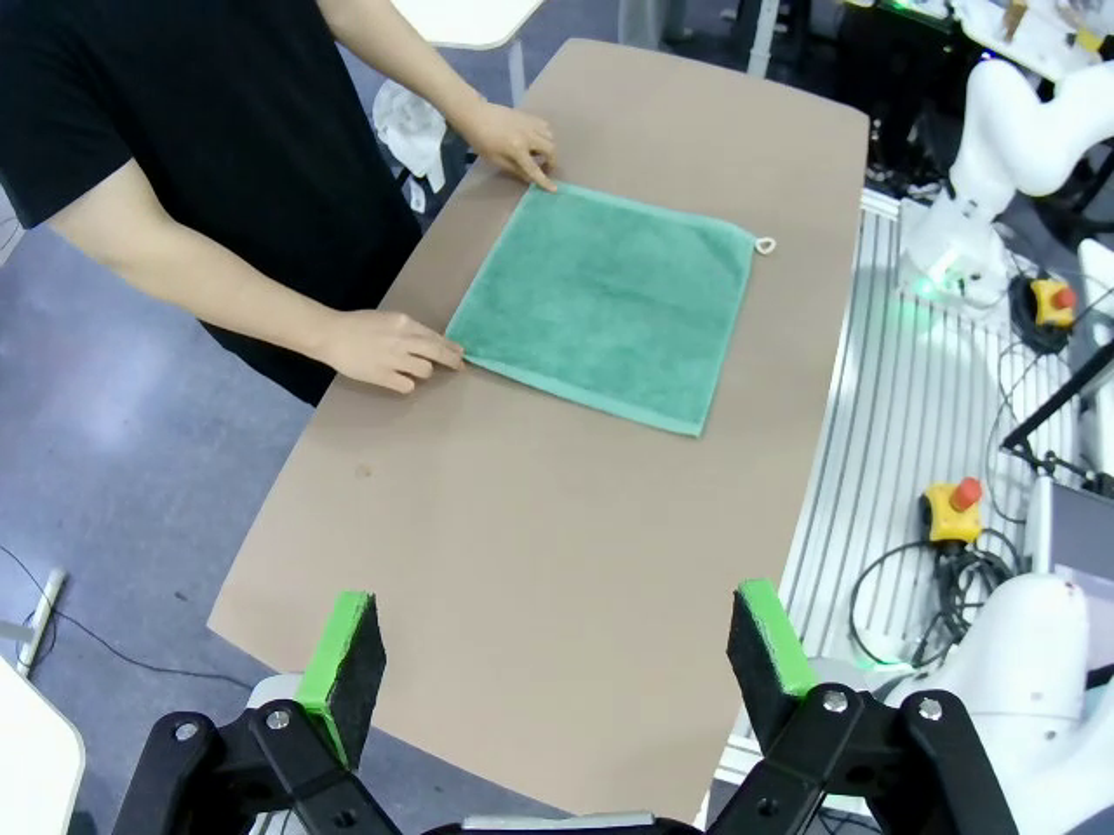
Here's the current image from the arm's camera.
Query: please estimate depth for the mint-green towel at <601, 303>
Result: About 813 millimetres from the camera.
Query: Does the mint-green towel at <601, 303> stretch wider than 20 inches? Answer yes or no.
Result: No.
